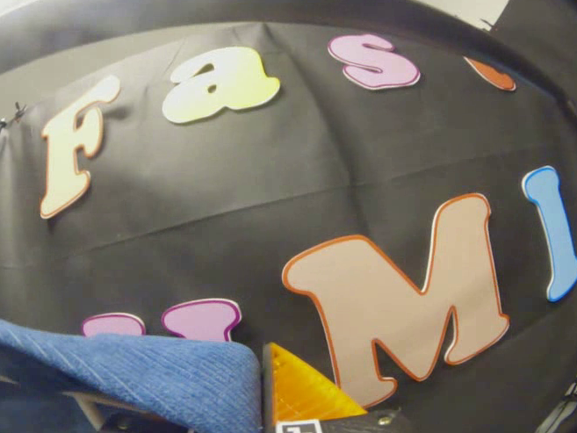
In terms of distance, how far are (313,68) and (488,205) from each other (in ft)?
1.462

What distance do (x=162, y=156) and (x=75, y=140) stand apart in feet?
0.794

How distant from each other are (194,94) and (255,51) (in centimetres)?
18.8

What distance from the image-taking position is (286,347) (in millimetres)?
350

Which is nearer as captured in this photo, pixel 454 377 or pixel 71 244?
pixel 454 377

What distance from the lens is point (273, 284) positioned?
0.372 meters

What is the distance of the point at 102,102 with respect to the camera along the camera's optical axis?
486mm

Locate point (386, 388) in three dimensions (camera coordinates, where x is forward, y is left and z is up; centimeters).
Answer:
(33.0, -15.9, -28.8)

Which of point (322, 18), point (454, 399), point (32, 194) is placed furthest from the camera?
point (322, 18)

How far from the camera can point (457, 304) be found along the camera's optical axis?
1.160 ft

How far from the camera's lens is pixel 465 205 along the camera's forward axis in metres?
0.388

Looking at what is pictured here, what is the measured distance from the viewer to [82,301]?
36.3 centimetres

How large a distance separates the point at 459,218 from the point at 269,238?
0.300 metres

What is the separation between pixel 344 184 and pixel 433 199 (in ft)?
0.485

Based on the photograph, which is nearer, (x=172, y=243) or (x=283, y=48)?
(x=172, y=243)

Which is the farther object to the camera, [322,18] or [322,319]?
[322,18]

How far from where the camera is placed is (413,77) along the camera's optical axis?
0.501 metres

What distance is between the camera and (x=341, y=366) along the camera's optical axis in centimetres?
33.9

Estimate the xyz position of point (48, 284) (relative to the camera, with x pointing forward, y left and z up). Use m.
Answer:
(0.365, 0.440, -0.140)

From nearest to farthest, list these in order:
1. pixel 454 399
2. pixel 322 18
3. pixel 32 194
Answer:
pixel 454 399
pixel 32 194
pixel 322 18

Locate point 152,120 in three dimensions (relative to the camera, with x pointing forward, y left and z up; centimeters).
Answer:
(46.8, 25.6, 21.5)

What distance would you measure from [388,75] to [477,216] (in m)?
0.368

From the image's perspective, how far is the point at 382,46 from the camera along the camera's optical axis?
53.4cm
